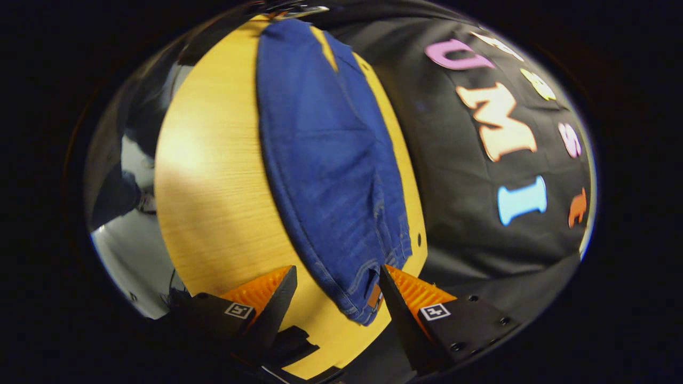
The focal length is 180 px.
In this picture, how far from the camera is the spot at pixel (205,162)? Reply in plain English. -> I'd estimate 104 millimetres.
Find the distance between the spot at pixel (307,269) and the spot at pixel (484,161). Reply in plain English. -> About 719 millimetres apart.
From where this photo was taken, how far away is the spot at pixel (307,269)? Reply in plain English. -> Maybe 169 millimetres.
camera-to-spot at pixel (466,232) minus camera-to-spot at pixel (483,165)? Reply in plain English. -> About 103 millimetres further away.
